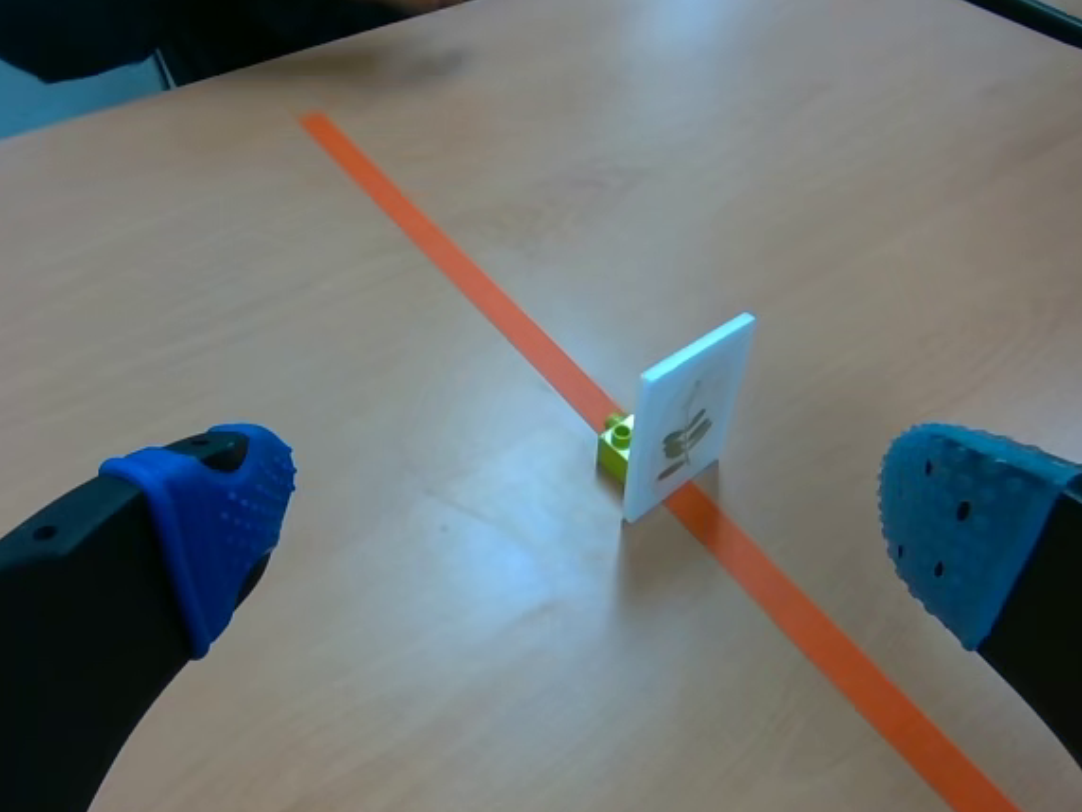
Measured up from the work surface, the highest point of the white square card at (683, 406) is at 3.5 in.
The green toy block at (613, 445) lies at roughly 13.5 in from the camera.
